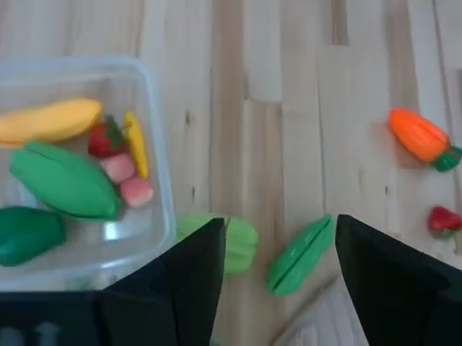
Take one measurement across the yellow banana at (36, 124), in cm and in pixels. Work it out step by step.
Actual size ≈ 2.9 cm
Edge pixels: (33, 107), (39, 139)
Size in the image = √((39 − 33)² + (139 − 107)²) = 33 px
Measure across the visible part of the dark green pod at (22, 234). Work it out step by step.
Actual size ≈ 4.5 cm
Edge pixels: (9, 207), (34, 256)
Size in the image = √((34 − 9)² + (256 − 207)²) = 55 px
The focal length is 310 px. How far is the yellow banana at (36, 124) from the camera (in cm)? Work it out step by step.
Depth = focal length × actual size ÷ size in the image = 310 × 2.9 ÷ 33 = 27.2 cm
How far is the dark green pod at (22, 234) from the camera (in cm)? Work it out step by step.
Depth = focal length × actual size ÷ size in the image = 310 × 4.5 ÷ 55 = 25.4 cm
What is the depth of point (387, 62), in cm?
38.8
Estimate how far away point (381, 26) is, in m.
0.398
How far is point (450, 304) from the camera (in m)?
0.052
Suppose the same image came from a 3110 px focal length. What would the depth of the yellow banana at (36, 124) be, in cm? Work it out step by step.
Depth = focal length × actual size ÷ size in the image = 3110 × 2.9 ÷ 33 = 273.3 cm
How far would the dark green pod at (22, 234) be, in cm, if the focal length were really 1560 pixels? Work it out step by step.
Depth = focal length × actual size ÷ size in the image = 1560 × 4.5 ÷ 55 = 127.6 cm
